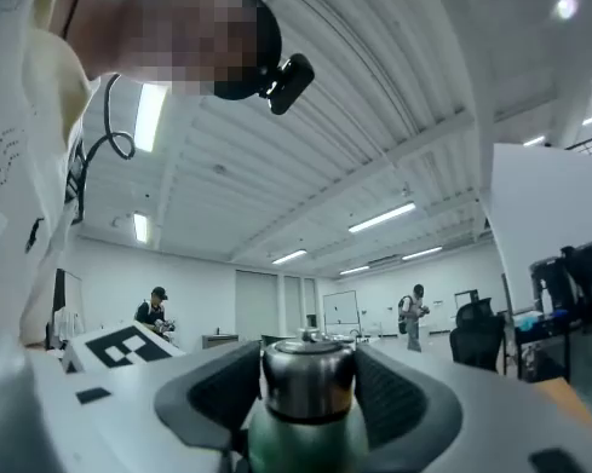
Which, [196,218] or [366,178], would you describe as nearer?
[366,178]

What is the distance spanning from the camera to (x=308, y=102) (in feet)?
4.717

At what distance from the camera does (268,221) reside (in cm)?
339.9

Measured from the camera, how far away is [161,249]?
3757mm

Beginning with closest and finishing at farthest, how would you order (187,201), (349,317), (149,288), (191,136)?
(191,136)
(187,201)
(149,288)
(349,317)

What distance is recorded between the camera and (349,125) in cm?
164.6

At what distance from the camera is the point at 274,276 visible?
5.223 meters

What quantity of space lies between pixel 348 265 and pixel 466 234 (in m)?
3.417

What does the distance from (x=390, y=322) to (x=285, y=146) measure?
5167 millimetres

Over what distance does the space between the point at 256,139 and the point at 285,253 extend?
3159 mm

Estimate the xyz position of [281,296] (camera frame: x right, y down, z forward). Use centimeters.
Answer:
(-39.7, 161.2, 472.0)

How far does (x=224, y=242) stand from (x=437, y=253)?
18.106 feet

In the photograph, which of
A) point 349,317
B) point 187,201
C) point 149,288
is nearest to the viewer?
point 187,201

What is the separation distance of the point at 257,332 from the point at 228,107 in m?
4.798

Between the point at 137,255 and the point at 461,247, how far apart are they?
7.929 m

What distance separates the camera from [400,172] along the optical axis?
221.5 cm

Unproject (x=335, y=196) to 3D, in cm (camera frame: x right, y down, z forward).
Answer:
(54.1, -55.0, 244.7)

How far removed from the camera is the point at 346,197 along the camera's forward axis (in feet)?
8.991

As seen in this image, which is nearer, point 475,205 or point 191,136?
point 191,136

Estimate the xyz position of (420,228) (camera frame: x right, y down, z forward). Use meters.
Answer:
(2.857, -0.232, 3.704)

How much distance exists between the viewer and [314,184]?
97.96 inches

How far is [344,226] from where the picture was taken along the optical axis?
360.8 cm

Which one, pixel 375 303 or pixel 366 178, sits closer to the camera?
pixel 366 178
